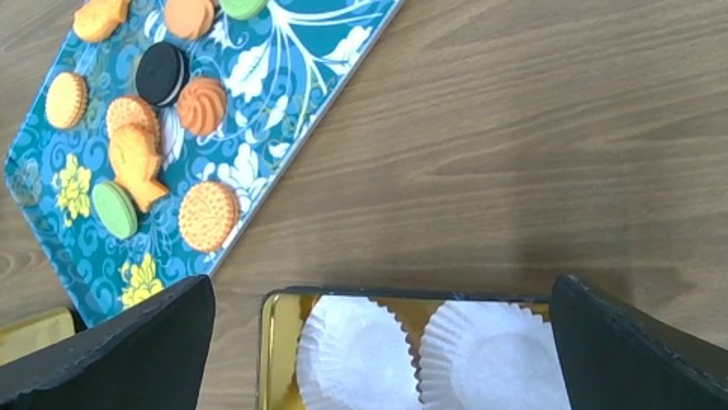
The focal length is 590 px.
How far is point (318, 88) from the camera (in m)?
0.36
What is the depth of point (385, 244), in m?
0.33
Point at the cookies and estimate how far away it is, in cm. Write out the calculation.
Location: (180, 76)
Endpoints: (145, 99), (178, 47)
Size in the image = sqrt((178 - 145)^2 + (99 - 47)^2) = 62 px
True size ≈ 4.5 cm
Depth = focal length * true size / size in the image = 590 * 4.5 / 62 = 42.8 cm
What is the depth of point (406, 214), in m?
0.33
